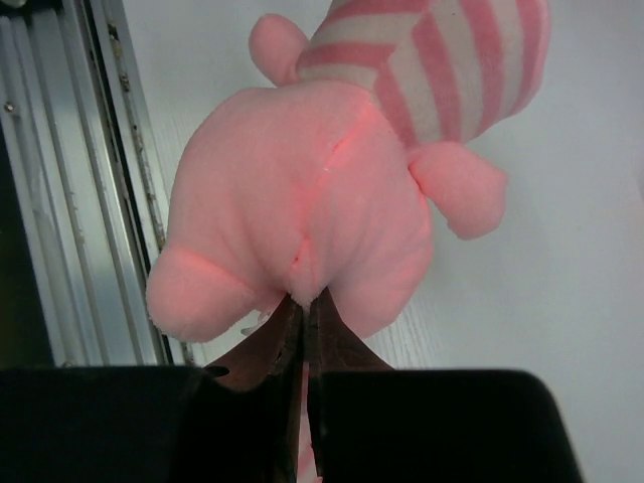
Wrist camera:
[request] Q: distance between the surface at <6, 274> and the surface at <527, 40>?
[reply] 0.430 meters or so.
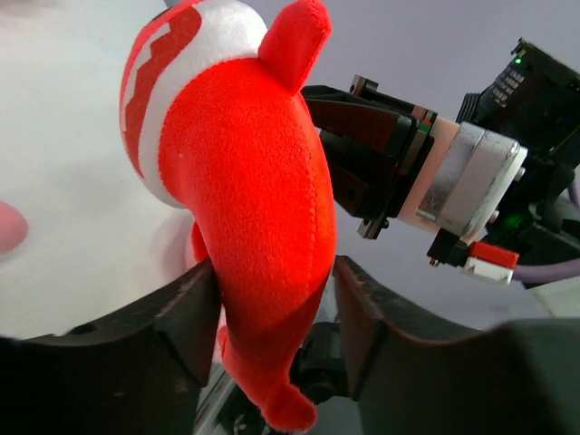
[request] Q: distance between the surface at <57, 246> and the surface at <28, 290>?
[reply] 0.046 meters or so.
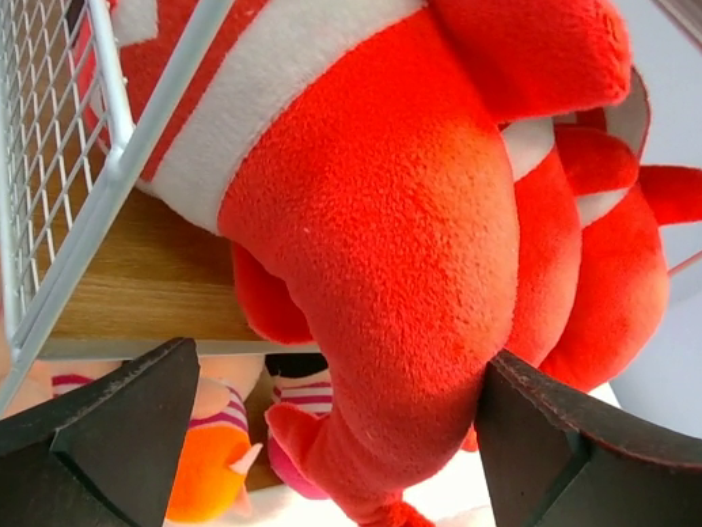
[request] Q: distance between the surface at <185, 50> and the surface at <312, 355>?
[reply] 0.324 meters or so.
